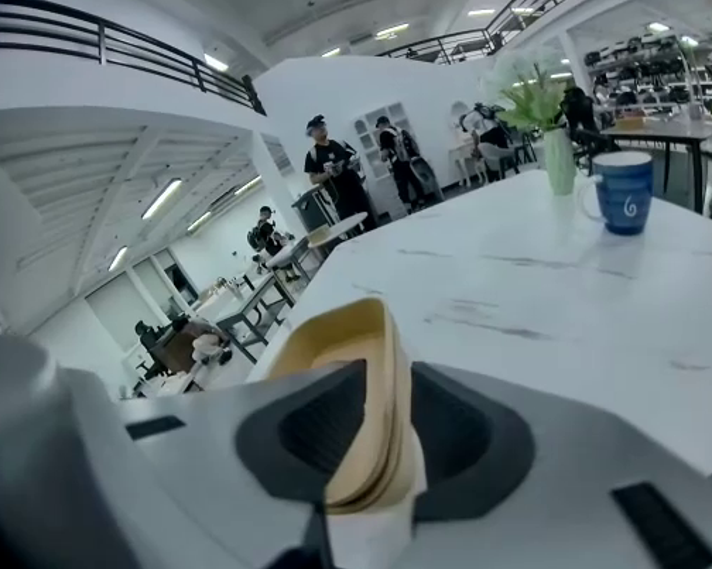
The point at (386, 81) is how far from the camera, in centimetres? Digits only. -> 258
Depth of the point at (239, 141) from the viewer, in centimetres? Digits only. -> 284
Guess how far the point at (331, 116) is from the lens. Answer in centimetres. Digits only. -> 294
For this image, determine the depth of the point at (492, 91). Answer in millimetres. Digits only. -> 230
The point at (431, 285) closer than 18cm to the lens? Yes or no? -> No.
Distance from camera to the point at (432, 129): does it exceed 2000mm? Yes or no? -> Yes.
